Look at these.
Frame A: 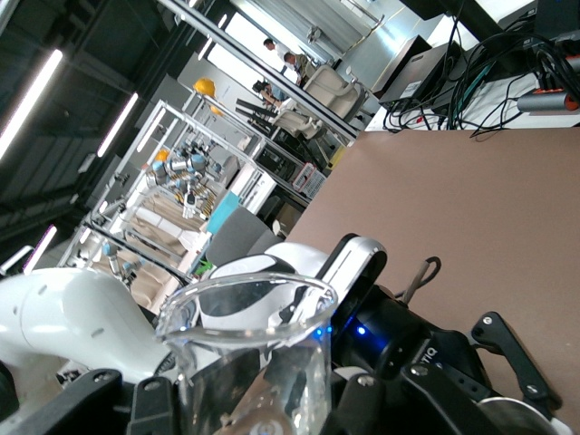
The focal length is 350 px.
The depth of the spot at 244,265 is 274mm.
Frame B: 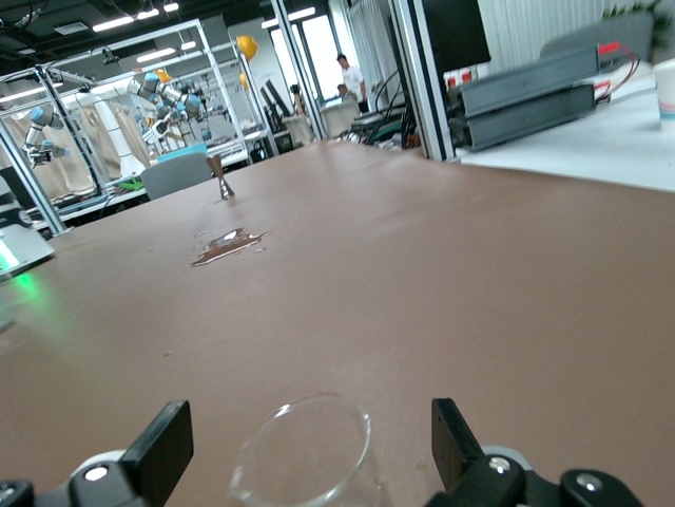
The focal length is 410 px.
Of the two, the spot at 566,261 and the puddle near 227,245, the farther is the puddle near 227,245.
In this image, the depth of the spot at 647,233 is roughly 313mm.
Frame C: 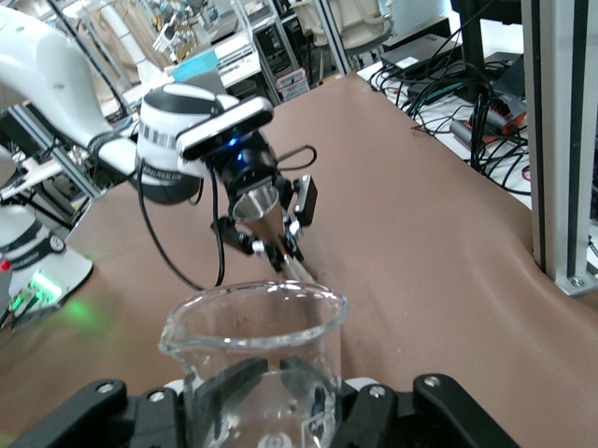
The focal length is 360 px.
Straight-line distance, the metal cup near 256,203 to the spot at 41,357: 770mm.
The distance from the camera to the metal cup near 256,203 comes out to 308mm.
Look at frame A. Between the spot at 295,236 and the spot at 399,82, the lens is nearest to the spot at 399,82.
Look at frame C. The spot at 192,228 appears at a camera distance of 950mm.
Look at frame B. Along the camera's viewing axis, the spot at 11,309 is 709mm out.
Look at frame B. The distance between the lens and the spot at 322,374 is 277mm.
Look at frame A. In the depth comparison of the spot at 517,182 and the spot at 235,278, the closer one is the spot at 235,278.
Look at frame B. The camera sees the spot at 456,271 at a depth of 351mm.
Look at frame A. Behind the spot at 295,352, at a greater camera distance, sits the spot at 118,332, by 239mm.
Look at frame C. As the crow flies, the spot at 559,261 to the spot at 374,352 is 243mm.
